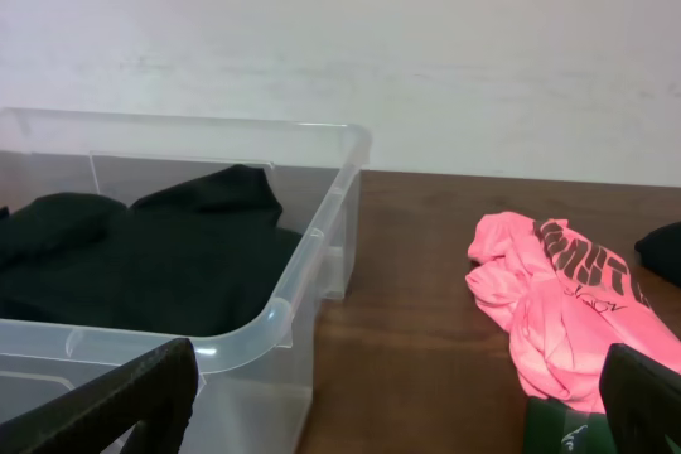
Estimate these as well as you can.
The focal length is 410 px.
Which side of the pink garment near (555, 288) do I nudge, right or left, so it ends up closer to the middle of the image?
right

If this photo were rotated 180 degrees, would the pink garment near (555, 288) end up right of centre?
no

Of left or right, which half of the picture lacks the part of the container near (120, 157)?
right

